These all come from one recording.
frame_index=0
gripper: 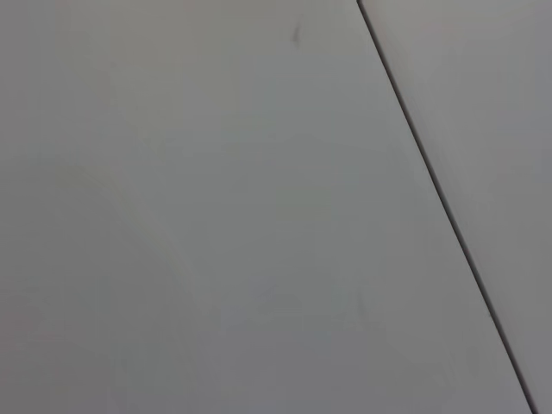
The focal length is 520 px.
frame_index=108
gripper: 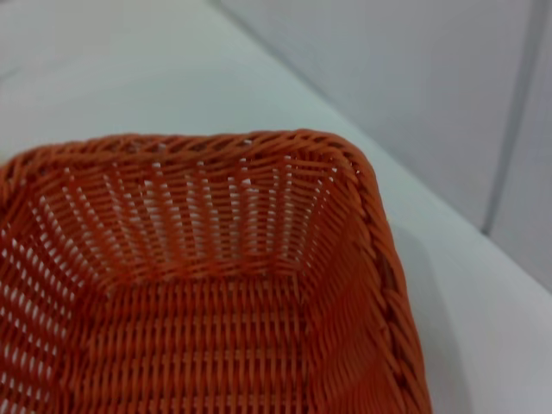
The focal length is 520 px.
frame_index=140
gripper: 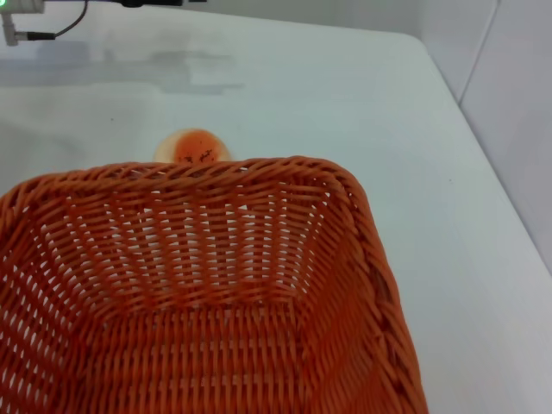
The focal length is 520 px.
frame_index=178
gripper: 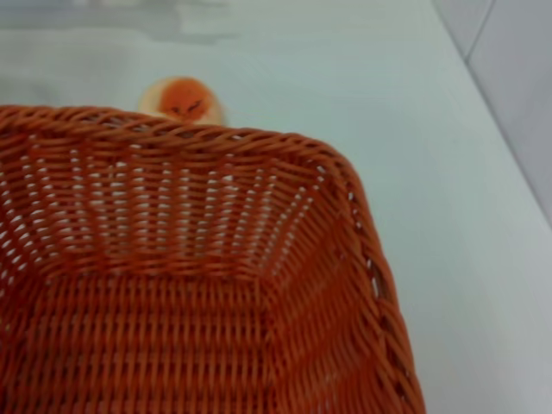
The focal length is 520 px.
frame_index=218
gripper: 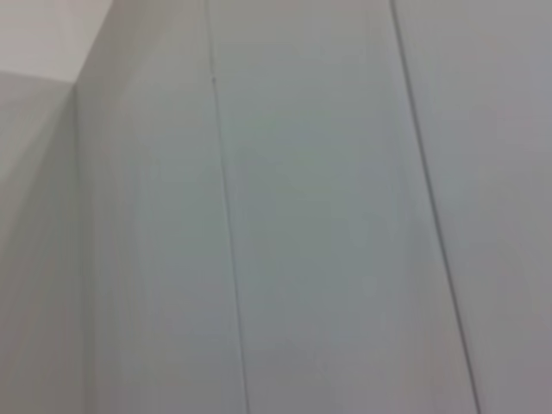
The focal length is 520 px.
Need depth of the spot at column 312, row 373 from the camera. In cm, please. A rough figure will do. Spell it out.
Fifty-eight centimetres
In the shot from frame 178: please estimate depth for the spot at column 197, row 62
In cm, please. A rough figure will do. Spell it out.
Forty-nine centimetres
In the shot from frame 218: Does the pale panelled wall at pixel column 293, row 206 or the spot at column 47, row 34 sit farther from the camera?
The spot at column 47, row 34
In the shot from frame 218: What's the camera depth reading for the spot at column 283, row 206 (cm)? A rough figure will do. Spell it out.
Sixty-four centimetres
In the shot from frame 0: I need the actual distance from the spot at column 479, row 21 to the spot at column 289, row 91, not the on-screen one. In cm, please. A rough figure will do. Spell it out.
Sixteen centimetres
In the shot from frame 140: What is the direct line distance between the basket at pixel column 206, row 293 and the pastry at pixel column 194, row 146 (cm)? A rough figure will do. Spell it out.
Thirteen centimetres
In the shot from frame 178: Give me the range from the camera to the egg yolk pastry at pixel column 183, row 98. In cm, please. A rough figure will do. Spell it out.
Thirty-eight centimetres
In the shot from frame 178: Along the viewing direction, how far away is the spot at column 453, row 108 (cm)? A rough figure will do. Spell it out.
Fifty centimetres
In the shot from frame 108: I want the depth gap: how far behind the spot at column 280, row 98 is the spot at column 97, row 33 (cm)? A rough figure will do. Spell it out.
Eleven centimetres
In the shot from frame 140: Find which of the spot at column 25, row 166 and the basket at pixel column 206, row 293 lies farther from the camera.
The spot at column 25, row 166
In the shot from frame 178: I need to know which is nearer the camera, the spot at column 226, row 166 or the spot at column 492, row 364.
The spot at column 226, row 166
